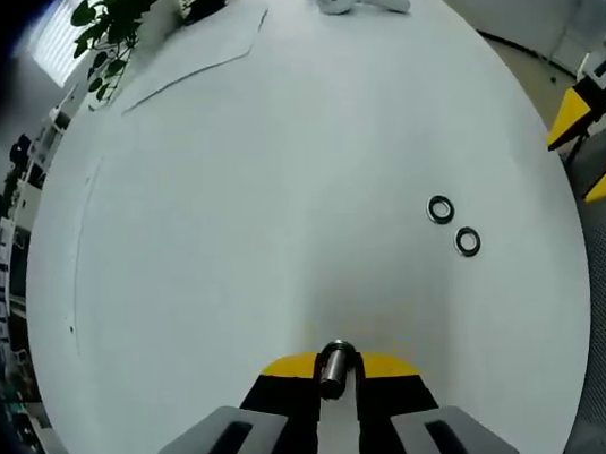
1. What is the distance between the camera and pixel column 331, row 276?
The range from the camera to pixel column 331, row 276 is 14.2 cm.
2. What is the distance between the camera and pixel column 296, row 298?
The range from the camera to pixel column 296, row 298 is 14.3 cm.
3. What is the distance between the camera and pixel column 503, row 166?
The range from the camera to pixel column 503, row 166 is 13.5 cm.
